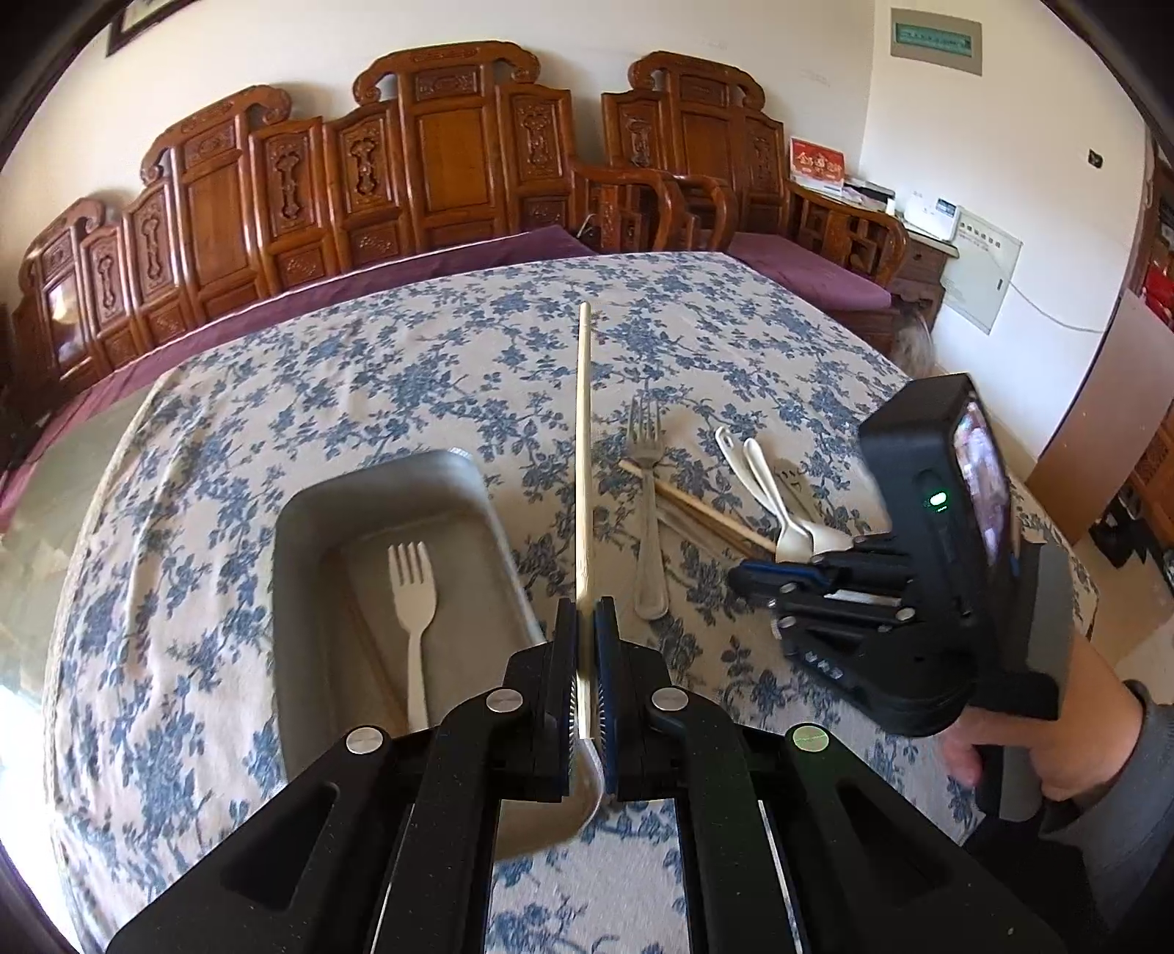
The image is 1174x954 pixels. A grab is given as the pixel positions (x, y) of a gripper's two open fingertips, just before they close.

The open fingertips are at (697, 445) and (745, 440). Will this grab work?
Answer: Yes

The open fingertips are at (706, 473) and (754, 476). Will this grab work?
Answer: No

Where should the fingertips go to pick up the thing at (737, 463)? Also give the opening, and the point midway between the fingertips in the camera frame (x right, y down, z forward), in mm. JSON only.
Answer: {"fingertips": [[700, 457], [740, 434]], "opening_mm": 49, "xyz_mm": [102, -41, 331]}

